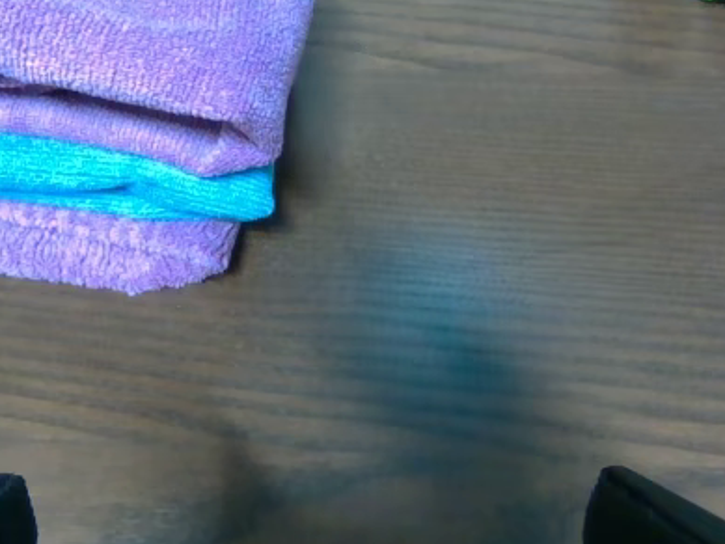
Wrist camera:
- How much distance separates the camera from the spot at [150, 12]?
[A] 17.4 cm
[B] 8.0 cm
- A
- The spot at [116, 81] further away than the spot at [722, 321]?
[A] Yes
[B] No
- B
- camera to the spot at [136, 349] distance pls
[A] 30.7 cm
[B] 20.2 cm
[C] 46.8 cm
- B
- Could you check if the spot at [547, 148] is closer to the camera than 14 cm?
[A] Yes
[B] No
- B
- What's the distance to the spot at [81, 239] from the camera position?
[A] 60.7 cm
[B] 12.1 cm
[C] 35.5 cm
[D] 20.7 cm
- D
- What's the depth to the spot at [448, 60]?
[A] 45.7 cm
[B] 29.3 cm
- B
